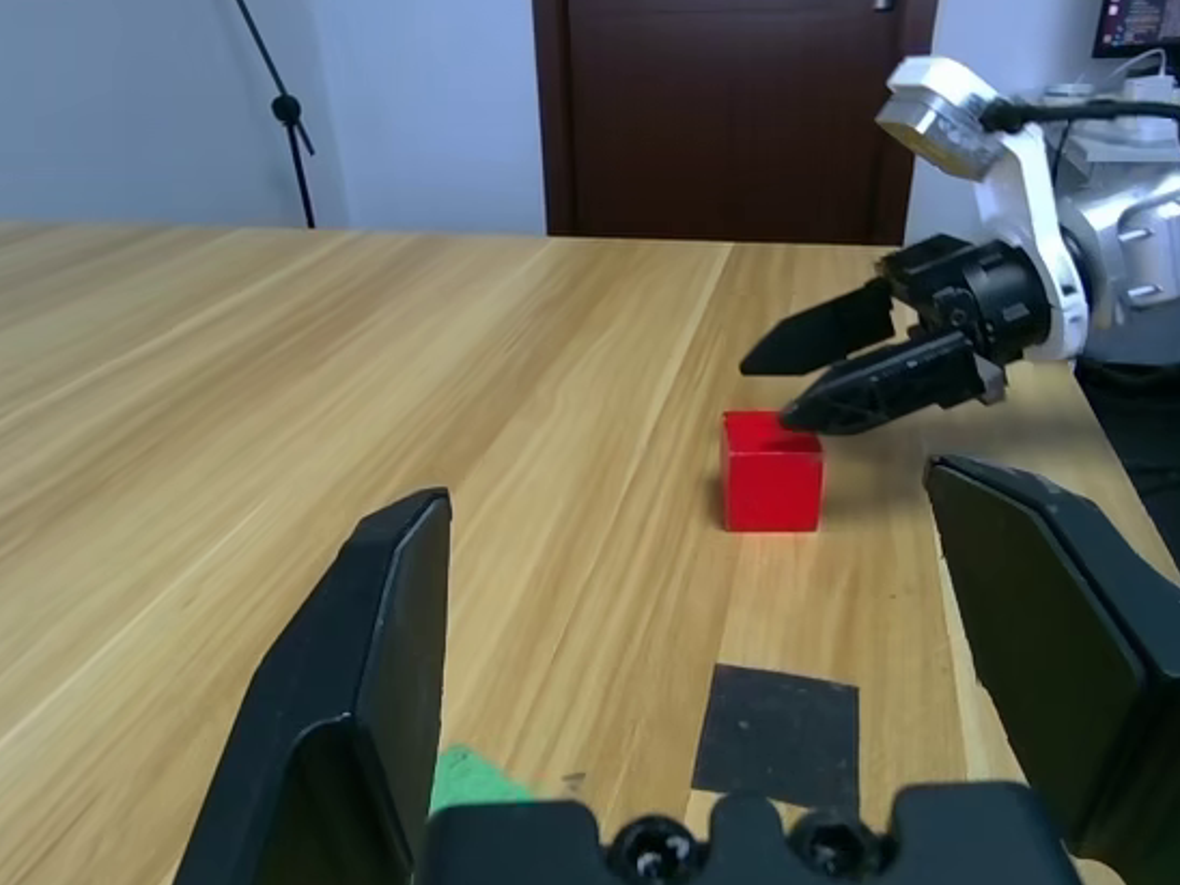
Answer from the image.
The span of the red block from edge to edge is 1.6 in.
The picture puts the red block at a depth of 13.9 in.
